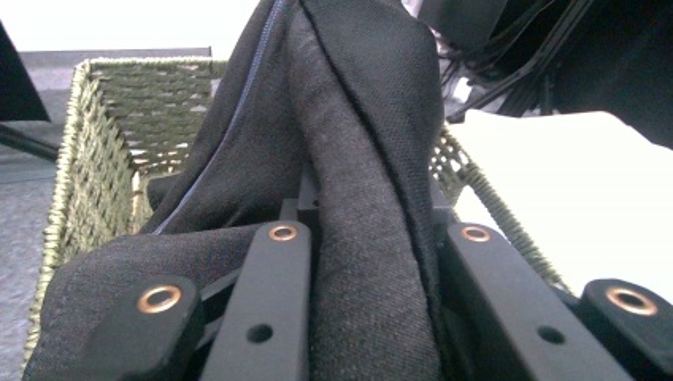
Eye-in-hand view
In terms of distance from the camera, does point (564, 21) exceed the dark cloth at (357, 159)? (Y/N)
Y.
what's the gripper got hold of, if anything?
It looks to have a fold of dark fabric between its jaws.
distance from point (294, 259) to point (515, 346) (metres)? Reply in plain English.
It's about 0.04 meters.
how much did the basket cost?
Can't tell its price from a photo.
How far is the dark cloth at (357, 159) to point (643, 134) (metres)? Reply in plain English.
It's about 1.60 meters.
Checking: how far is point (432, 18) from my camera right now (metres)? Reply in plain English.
2.00 meters.
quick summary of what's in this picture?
A black gripper with copper-coloured pivots is at a bunch of dark cloth, with a woven greenish basket behind it and a bright white surface to the right.
